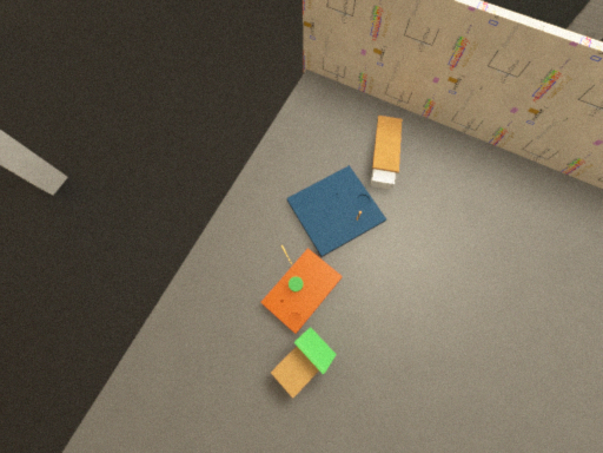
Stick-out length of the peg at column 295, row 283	0.5 inches
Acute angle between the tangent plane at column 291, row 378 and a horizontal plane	0 degrees
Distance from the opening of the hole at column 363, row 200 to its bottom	0.3 inches
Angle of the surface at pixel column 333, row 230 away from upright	90 degrees
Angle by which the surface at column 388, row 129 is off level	13 degrees
